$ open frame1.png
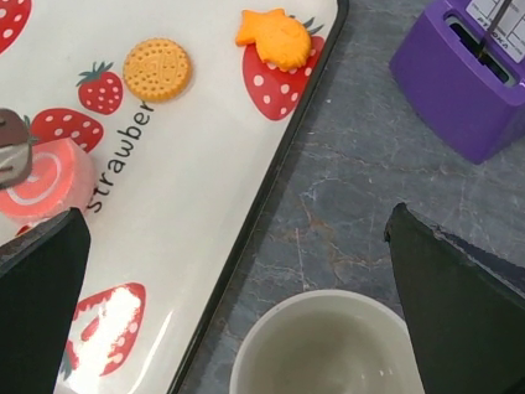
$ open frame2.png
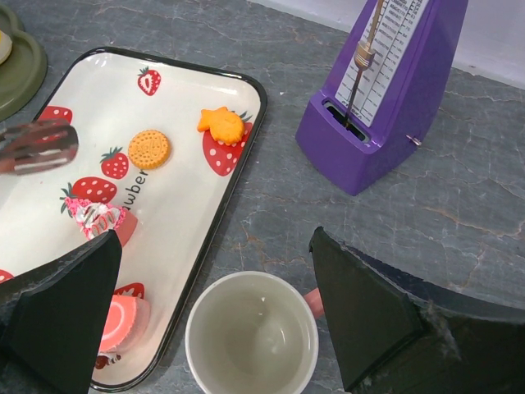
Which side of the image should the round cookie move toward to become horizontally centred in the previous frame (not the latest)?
right
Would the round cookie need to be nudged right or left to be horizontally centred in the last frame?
right
